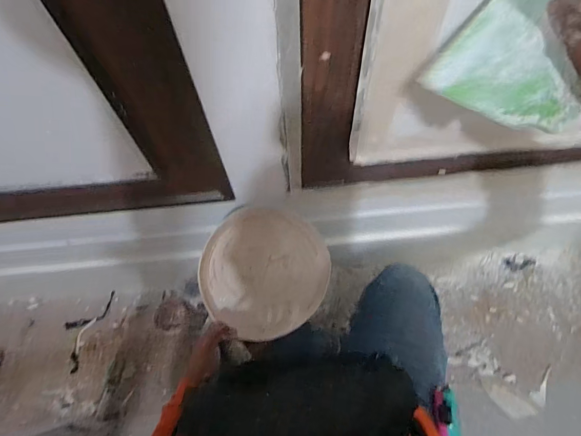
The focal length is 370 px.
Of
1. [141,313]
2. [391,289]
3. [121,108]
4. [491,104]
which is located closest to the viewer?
[491,104]

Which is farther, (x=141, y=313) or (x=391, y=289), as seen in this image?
(x=141, y=313)

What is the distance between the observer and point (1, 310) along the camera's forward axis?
1.01 meters

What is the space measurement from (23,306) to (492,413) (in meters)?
1.22

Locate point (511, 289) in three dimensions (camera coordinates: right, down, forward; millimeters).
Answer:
(573, 186, 950)

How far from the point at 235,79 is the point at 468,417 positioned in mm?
877

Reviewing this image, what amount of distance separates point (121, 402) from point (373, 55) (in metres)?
0.89

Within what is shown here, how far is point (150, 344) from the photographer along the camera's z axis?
941mm

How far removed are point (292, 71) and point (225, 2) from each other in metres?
0.10

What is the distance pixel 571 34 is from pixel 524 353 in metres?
0.86

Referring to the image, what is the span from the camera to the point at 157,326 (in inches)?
37.77

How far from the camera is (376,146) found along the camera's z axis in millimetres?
524

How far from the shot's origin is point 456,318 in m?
0.93

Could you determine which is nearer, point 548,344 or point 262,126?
point 262,126

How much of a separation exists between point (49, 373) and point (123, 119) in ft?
2.71

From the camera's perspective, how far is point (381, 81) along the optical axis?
0.42 metres

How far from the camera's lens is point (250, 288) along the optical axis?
1.971 feet

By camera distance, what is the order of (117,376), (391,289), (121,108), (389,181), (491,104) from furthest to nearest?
1. (117,376)
2. (391,289)
3. (389,181)
4. (121,108)
5. (491,104)

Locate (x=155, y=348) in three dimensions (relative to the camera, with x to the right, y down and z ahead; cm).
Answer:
(-34.6, 33.2, 93.4)

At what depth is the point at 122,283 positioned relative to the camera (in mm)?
1004

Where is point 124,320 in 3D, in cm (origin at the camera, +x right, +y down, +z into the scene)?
(-44.1, 27.4, 97.4)

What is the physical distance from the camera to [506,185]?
0.69 m

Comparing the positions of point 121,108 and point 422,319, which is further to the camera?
point 422,319
